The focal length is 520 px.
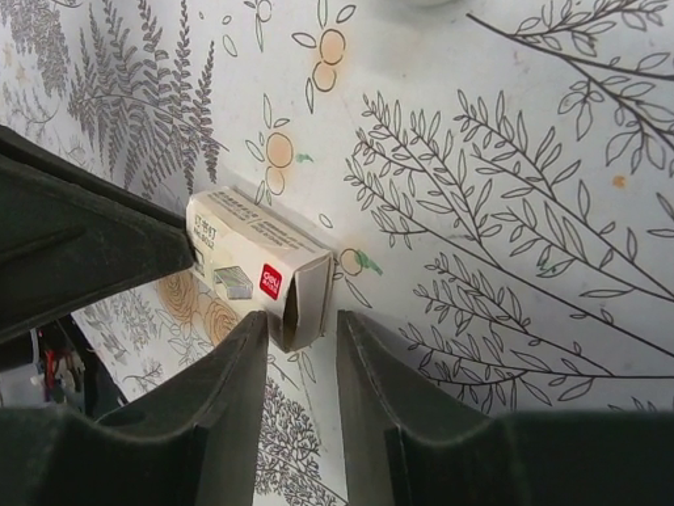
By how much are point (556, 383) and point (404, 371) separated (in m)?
0.037

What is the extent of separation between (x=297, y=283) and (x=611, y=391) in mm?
77

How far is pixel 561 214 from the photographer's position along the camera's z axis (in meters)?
0.104

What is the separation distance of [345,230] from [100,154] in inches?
7.06

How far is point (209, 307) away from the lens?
0.211m

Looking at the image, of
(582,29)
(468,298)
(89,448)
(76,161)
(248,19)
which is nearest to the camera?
(89,448)

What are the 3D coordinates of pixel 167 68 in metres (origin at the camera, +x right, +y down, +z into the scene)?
(-0.067, -0.073, 0.200)

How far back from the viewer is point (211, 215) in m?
0.161

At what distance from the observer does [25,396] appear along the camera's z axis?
55.5 centimetres

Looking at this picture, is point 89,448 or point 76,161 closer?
point 89,448

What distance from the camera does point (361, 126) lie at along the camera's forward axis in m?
0.136

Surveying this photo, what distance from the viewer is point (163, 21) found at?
0.195 metres

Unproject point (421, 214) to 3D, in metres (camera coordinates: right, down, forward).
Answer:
(0.020, -0.009, 0.127)

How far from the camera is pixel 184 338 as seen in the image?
23.4cm

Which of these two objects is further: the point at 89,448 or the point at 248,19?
the point at 248,19

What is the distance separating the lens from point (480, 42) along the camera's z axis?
109 millimetres

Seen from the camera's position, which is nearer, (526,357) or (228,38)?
(526,357)

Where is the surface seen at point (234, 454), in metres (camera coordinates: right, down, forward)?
(-0.017, 0.033, 0.082)

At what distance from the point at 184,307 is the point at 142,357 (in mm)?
69

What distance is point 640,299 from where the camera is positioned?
0.318 ft

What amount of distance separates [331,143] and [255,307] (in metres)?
0.053

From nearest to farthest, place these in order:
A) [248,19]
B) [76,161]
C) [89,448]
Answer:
[89,448] → [248,19] → [76,161]

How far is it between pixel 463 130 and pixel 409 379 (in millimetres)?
56
